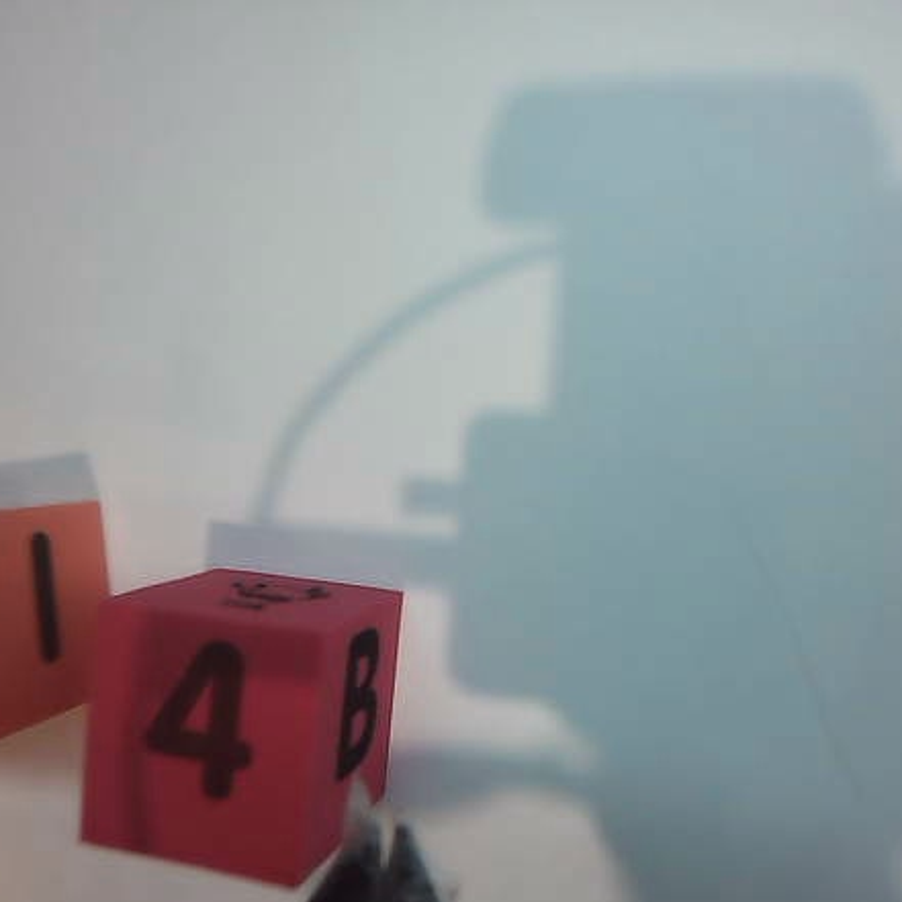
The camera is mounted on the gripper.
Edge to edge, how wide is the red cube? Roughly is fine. 7 centimeters or so.
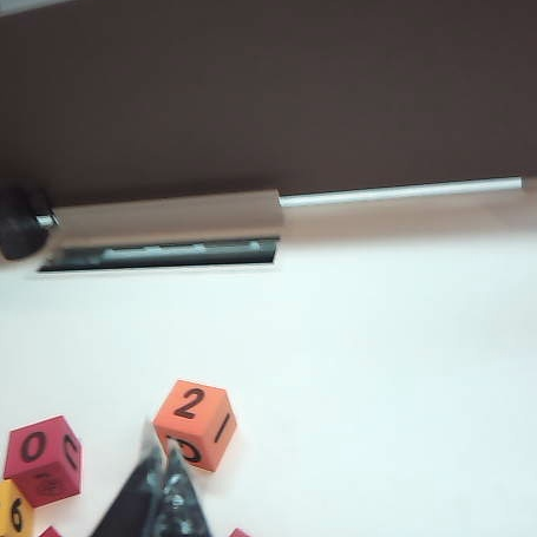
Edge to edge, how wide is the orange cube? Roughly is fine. 7 centimeters or so.
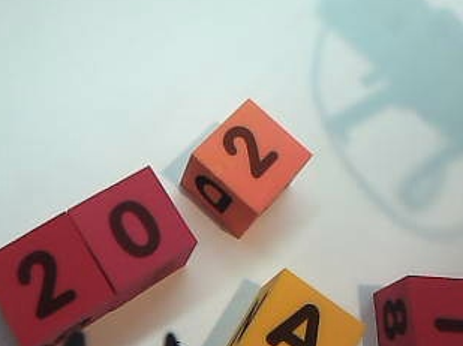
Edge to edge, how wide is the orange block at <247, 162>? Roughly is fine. 7 centimeters or so.
